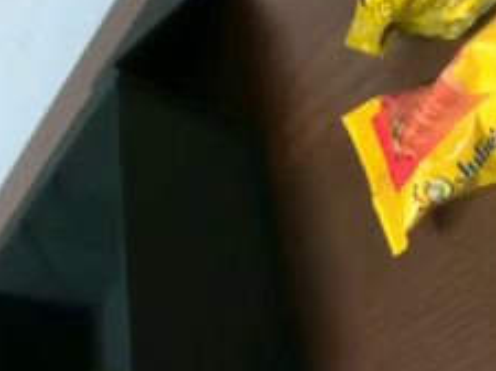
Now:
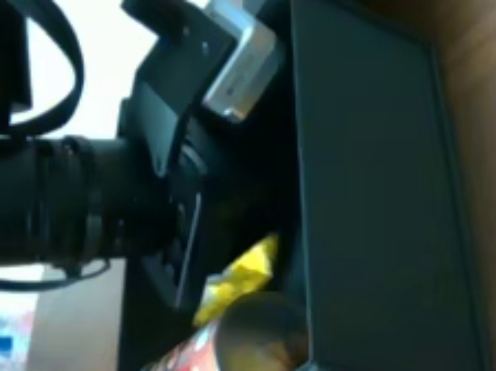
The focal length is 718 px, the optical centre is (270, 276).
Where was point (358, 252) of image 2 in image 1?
[179, 332]
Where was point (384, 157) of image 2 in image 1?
[206, 240]
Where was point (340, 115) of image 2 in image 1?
[161, 202]
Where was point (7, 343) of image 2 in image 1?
out of view
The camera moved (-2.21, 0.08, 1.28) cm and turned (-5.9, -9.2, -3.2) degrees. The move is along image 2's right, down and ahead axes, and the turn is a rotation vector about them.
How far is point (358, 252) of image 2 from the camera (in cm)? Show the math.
Match in image 1: (179, 332)
Lens distortion: small
With the camera's turn undone = (179, 332) rotated by (5.9, 9.2, 3.2) degrees = (294, 256)
Parallax in x = 294 - 358 = -64 px
Pixels from centre = 294 - 270 = 24 px
Depth = (focal length · move right - pixels from centre · move ahead) / parallax = (718 · (-2.21) - 24 · 1.28) / (-64) = (-1586.78 - 30.72) / (-64) = -1617.5 / (-64) = 25.3 cm
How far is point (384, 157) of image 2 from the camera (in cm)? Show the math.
Match in image 1: (206, 240)
Lens distortion: small
With the camera's turn undone = (206, 240) rotated by (5.9, 9.2, 3.2) degrees = (326, 165)
Parallax in x = 326 - 384 = -58 px
Pixels from centre = 326 - 270 = 56 px
Depth = (focal length · move right - pixels from centre · move ahead) / parallax = (718 · (-2.21) - 56 · 1.28) / (-58) = (-1586.78 - 71.68) / (-58) = -1658.46 / (-58) = 28.6 cm
